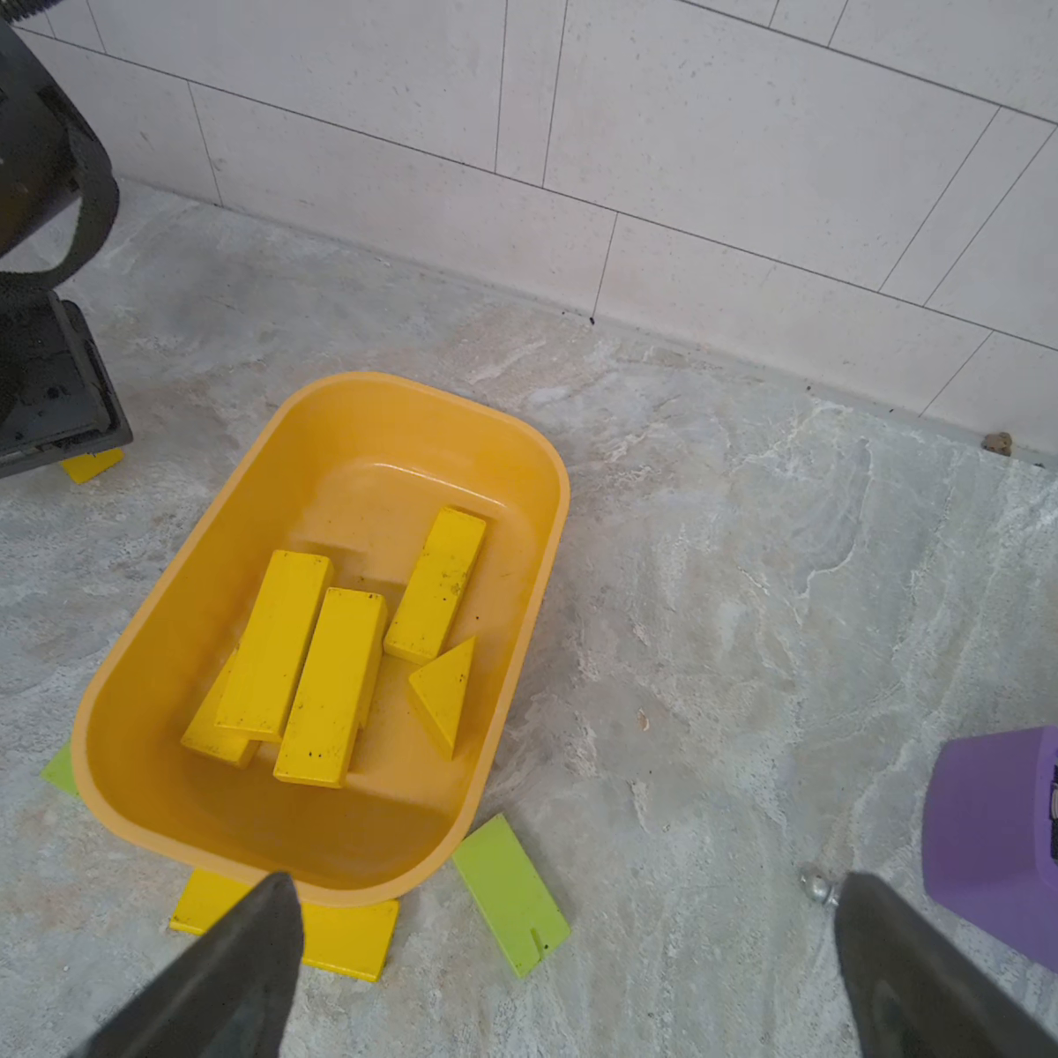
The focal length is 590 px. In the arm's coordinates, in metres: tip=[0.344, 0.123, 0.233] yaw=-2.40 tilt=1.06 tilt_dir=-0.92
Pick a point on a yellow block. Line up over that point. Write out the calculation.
Yellow block: pixel (348, 935)
Spot straight below the gripper: (501, 951)
Gap right in the picture ≈ -0.066 m
Gap up in the picture ≈ 0.005 m
Picture right, in the arm's axes = (cos(yaw), sin(yaw)) = (cos(-2.40), sin(-2.40)) = (-0.737, -0.675)
Picture up, in the arm's axes = (-sin(yaw), cos(yaw)) = (0.675, -0.737)
Move = gap right × picture right + gap up × picture up = -0.066 × (-0.737, -0.675) + 0.005 × (0.675, -0.737) = (0.052, 0.041) m
Goal = tip + move = (0.344, 0.123) + (0.052, 0.041) = (0.396, 0.164) m
Length of the move = √(0.052² + 0.041²) = 0.066 m
Lined up before moving (within 0.02 m)? 0.066 ≥ 0.02, so no
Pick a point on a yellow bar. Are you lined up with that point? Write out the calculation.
Yellow bar: pixel (295, 582)
Spot straight below the gripper: (501, 951)
Gap right in the picture ≈ -0.119 m
Gap up in the picture ≈ 0.153 m
Picture right, in the arm's axes = (cos(yaw), sin(yaw)) = (cos(-2.40), sin(-2.40)) = (-0.737, -0.675)
Picture up, in the arm's axes = (-sin(yaw), cos(yaw)) = (0.675, -0.737)
Move = gap right × picture right + gap up × picture up = -0.119 × (-0.737, -0.675) + 0.153 × (0.675, -0.737) = (0.191, -0.032) m
Goal = tip + move = (0.344, 0.123) + (0.191, -0.032) = (0.535, 0.091) m
Length of the move = √(0.191² + (-0.032)²) = 0.194 m
Lined up (within 0.02 m)? 0.194 ≥ 0.02, so no
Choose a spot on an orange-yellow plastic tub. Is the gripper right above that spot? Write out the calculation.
Orange-yellow plastic tub: pixel (377, 450)
Spot straight below the gripper: (501, 951)
Gap right in the picture ≈ -0.098 m
Gap up in the picture ≈ 0.255 m
Picture right, in the arm's axes = (cos(yaw), sin(yaw)) = (cos(-2.40), sin(-2.40)) = (-0.737, -0.675)
Picture up, in the arm's axes = (-sin(yaw), cos(yaw)) = (0.675, -0.737)
Move = gap right × picture right + gap up × picture up = -0.098 × (-0.737, -0.675) + 0.255 × (0.675, -0.737) = (0.244, -0.122) m
Goal = tip + move = (0.344, 0.123) + (0.244, -0.122) = (0.588, 0.001) m
Length of the move = √(0.244² + (-0.122)²) = 0.273 m
Lined up (within 0.02 m)? 0.273 ≥ 0.02, so no
